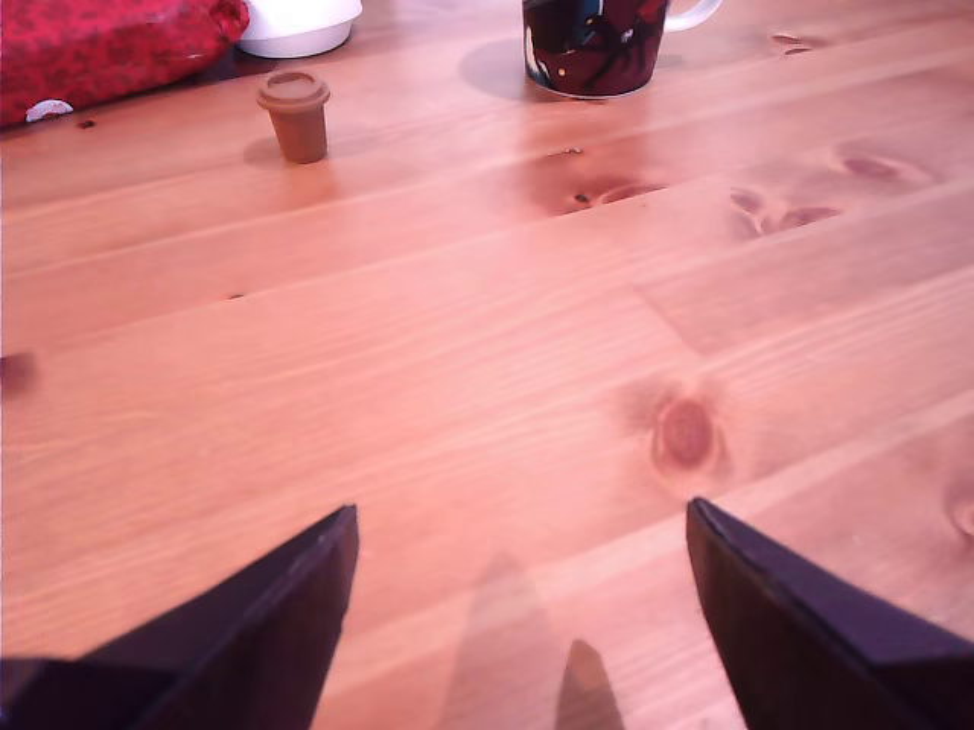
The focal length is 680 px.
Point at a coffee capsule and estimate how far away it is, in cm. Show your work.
Position in the image: (297, 116)
Opposite edges: (293, 72), (293, 161)
Span in the image = 161 - 72 = 89 px
Physical span ≈ 3.7 cm
Distance from the camera = focal length × physical span / span in the image = 680 × 3.7 / 89 = 28.3 cm
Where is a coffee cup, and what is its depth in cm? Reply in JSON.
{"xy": [592, 46], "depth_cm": 33.3}
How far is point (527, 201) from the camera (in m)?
0.288
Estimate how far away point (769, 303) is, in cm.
24.3
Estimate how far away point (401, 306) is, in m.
0.241
